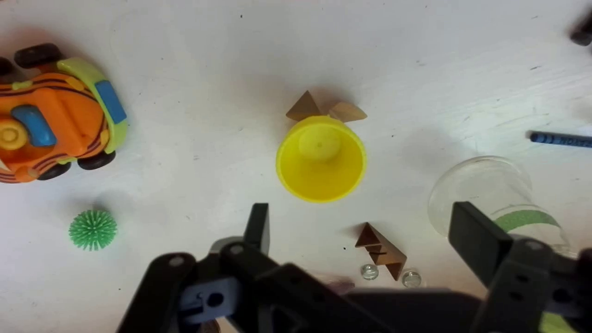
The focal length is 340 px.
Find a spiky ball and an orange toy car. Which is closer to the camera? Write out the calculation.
Spiky ball: at (93, 230), depth ≈ 31.3 cm
Orange toy car: at (60, 122), depth ≈ 22.9 cm
Depths: 22.9 < 31.3
Closer to the camera: orange toy car
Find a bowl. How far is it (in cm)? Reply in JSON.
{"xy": [321, 162], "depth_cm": 25.3}
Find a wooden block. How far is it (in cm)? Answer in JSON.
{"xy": [304, 107], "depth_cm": 24.6}
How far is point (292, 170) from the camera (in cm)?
23.5
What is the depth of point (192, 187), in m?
0.321
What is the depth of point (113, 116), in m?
0.262
